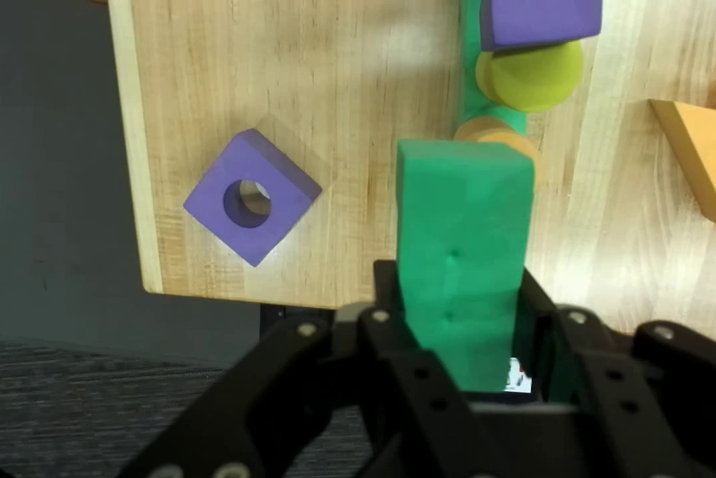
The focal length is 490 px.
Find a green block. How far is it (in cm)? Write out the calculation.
Pixel: (463, 180)
Opposite edges: (398, 263), (522, 268)
Apparent size = √((522 - 398)² + (268 - 263)²) = 124 px
Physical size ≈ 3.7 cm
Depth = focal length · physical size / apparent size = 490 · 3.7 / 124 = 14.6 cm
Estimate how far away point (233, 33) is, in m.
0.37
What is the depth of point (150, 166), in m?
0.41
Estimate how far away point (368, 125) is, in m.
0.38
